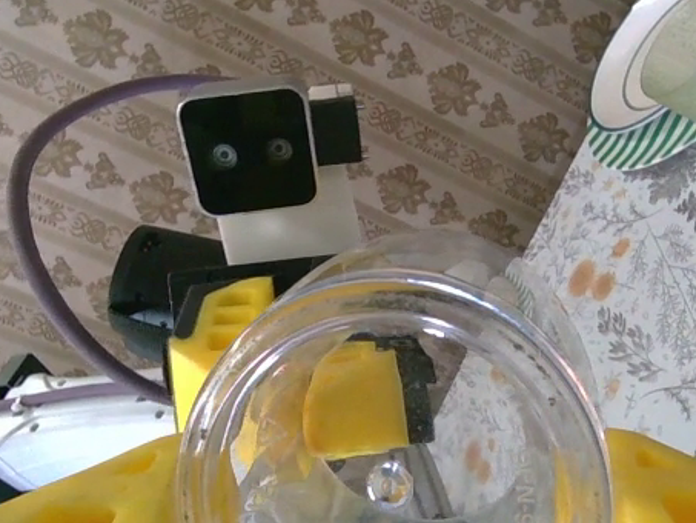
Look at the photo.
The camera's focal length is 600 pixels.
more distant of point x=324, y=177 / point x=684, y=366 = point x=684, y=366
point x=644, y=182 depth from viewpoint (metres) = 0.54
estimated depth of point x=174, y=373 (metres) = 0.16
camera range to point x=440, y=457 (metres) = 0.08
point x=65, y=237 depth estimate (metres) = 0.76
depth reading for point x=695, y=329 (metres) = 0.42
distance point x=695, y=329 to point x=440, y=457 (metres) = 0.41
